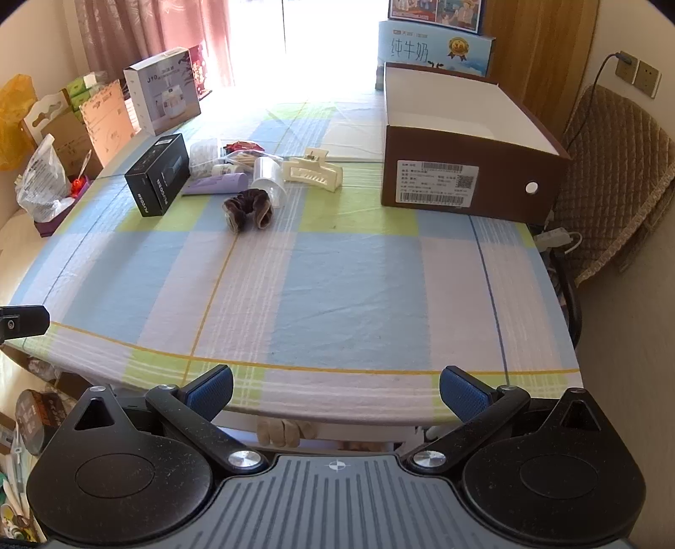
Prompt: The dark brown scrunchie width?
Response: I'd estimate 5.9 centimetres.

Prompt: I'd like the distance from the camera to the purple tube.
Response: About 41.5 centimetres from the camera.

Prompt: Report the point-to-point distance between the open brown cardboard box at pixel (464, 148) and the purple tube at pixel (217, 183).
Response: I'd say 33.3 centimetres.

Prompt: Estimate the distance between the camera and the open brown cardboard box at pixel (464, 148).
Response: Its depth is about 31.2 centimetres.

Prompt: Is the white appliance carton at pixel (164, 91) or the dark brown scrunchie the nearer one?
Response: The dark brown scrunchie.

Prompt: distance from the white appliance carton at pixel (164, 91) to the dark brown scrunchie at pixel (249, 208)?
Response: They're about 47.4 centimetres apart.

